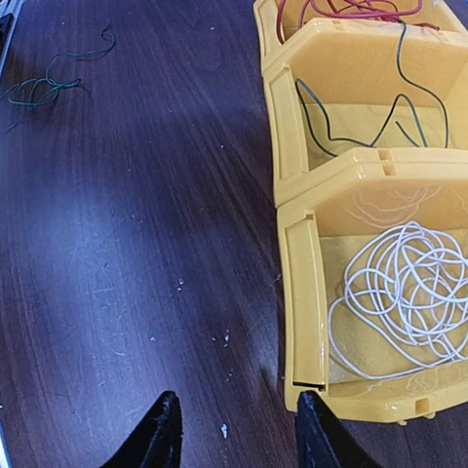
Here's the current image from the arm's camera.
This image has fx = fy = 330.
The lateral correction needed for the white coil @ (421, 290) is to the right.
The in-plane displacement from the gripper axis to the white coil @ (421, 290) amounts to 124 millimeters right and 26 millimeters down.
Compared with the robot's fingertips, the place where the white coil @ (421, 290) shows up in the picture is higher.
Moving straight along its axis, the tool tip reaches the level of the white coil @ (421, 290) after 100 millimeters.
